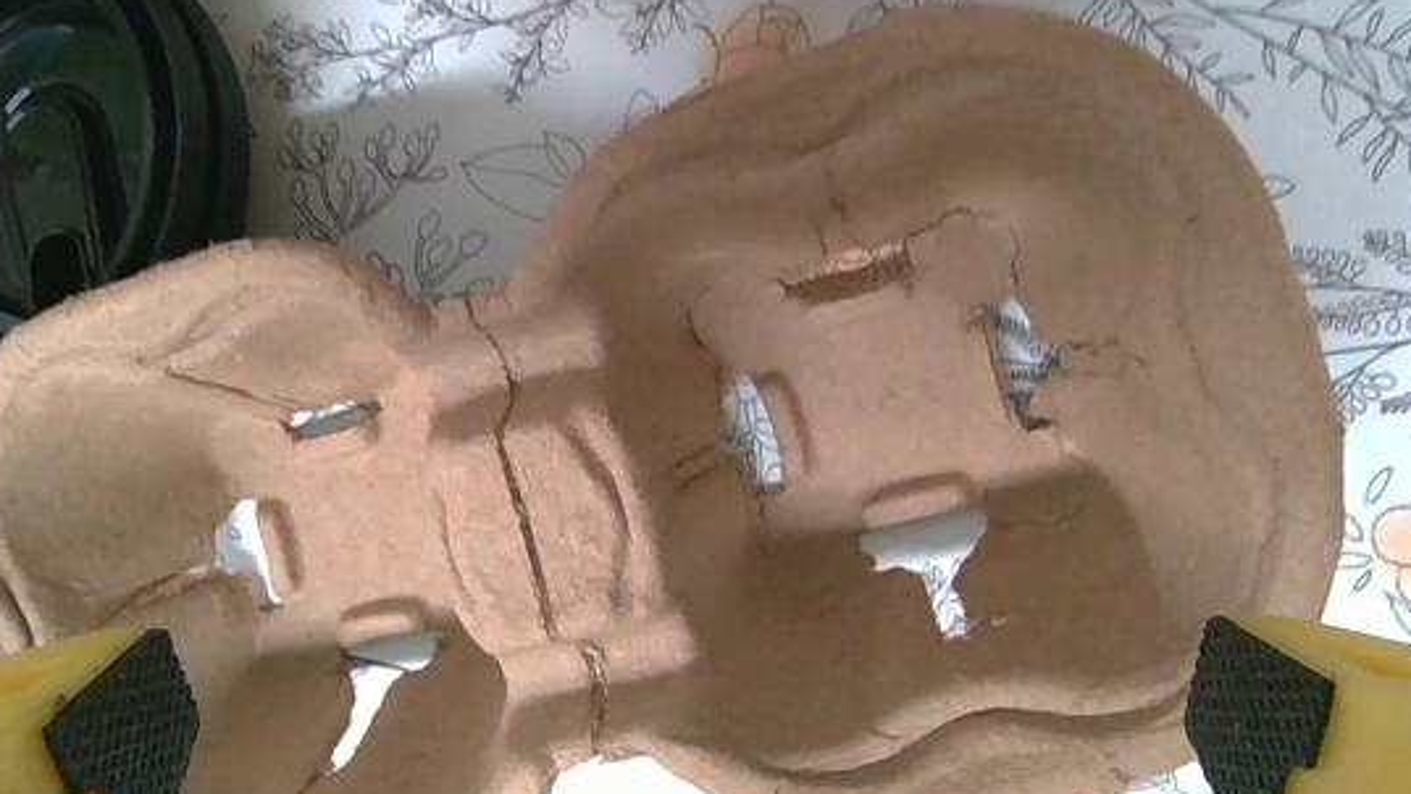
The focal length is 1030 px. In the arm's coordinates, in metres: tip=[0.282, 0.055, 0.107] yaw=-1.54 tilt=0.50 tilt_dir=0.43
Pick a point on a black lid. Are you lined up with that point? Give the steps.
Black lid: at (38, 111)
Where the gripper would land: (796, 488)
Offset right in the image ≈ -0.143 m
Offset up in the image ≈ 0.073 m
Image right, in the arm's axes = (cos(yaw), sin(yaw)) = (cos(-1.54), sin(-1.54)) = (0.031, -1.000)
Image up, in the arm's axes = (-sin(yaw), cos(yaw)) = (1.000, 0.031)
Move = offset right × image right + offset up × image up = -0.143 × (0.031, -1.000) + 0.073 × (1.000, 0.031) = (0.069, 0.145) m
New position = tip + move = (0.282, 0.055) + (0.069, 0.145) = (0.351, 0.200) m
Length of the move = √(0.069² + 0.145²) = 0.161 m
Lined up (within 0.02 m)? 0.161 ≥ 0.02, so no
